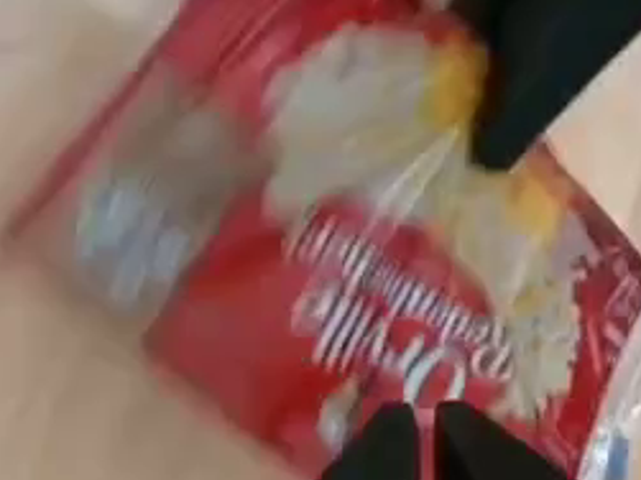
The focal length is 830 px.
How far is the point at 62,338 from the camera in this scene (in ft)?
0.75

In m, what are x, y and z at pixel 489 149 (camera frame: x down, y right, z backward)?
(-0.019, 0.036, -0.180)

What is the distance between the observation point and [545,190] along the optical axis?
19.3 cm

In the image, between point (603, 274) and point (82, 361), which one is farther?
point (82, 361)

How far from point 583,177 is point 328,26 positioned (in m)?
0.18

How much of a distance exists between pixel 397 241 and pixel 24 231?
0.11 m

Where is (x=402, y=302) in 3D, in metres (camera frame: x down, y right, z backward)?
(0.014, 0.018, -0.177)

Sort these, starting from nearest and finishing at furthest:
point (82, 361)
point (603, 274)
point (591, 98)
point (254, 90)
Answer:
point (254, 90) → point (603, 274) → point (82, 361) → point (591, 98)

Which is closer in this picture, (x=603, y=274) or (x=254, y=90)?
(x=254, y=90)

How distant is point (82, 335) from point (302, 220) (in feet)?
0.30

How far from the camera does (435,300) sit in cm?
18.0

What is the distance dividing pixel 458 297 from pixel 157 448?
0.10 metres

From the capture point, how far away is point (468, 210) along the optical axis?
183 mm

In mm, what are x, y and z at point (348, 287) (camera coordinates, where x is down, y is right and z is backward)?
(10, 6, -174)

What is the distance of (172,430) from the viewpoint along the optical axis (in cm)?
23.7

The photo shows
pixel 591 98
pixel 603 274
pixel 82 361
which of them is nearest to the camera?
pixel 603 274

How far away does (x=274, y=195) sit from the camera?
0.17 meters

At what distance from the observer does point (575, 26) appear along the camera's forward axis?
6.64 inches

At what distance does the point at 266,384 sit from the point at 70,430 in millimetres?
80

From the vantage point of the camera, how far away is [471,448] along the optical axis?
0.276 ft

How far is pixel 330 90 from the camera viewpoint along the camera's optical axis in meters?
0.17

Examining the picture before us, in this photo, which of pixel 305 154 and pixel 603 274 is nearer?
pixel 305 154

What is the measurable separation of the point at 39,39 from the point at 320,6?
10.6cm
